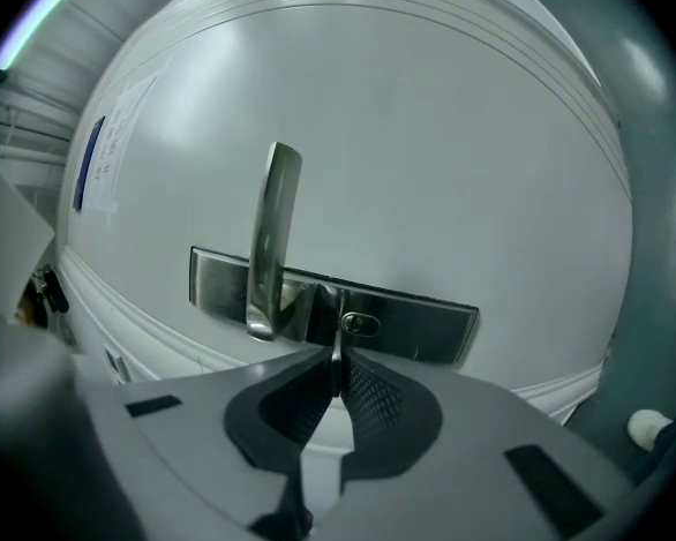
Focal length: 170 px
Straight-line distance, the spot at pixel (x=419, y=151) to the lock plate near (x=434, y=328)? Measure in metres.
Approx. 0.18 metres
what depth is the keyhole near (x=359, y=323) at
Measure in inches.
Approx. 6 inches
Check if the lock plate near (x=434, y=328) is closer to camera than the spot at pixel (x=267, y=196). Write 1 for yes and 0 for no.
0
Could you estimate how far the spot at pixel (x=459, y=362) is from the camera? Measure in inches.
Approx. 7 inches
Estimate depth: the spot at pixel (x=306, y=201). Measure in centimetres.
Approx. 16 centimetres
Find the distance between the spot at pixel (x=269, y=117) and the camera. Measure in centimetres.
Approx. 15 centimetres
